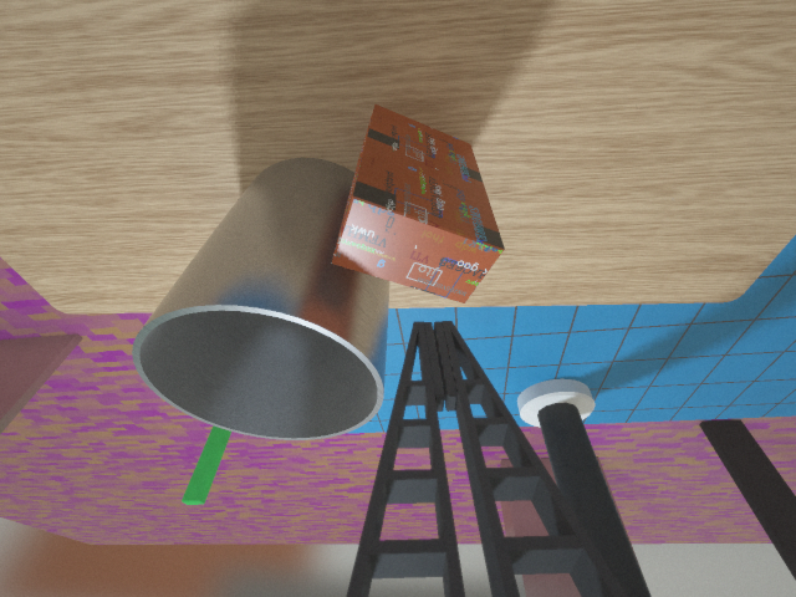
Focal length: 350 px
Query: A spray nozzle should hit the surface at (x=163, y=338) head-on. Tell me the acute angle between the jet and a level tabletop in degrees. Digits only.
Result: 0
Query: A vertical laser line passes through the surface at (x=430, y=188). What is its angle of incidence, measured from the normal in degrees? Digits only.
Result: 90
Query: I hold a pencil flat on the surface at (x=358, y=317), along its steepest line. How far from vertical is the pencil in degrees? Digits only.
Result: 0
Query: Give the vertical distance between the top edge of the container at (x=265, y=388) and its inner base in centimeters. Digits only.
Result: 14
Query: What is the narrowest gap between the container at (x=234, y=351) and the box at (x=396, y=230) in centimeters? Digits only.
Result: 1
